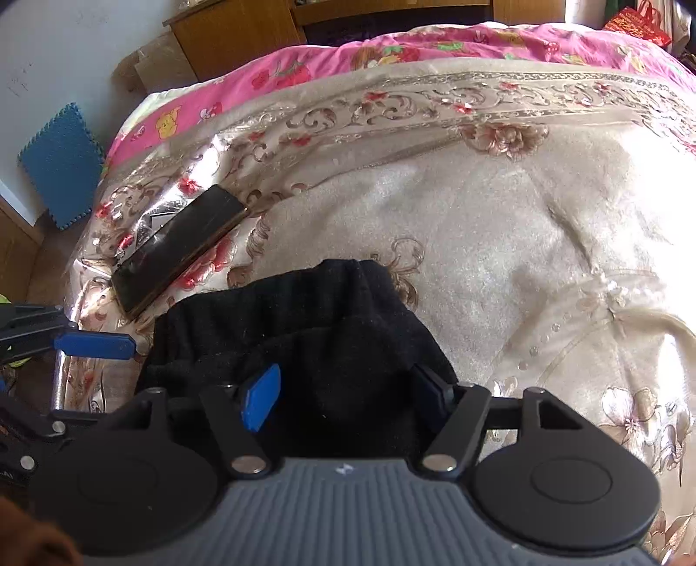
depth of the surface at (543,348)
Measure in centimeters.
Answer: About 16.4 centimeters.
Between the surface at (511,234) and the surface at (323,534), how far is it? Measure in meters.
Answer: approx 0.220 meters
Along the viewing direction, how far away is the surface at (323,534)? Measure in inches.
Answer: Depth: 1.5 inches.
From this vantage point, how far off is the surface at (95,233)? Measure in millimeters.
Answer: Around 305 millimeters.
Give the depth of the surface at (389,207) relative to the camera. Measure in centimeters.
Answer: The camera is 24.0 centimeters from the surface at (389,207).
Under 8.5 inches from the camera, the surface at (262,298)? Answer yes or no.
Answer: Yes
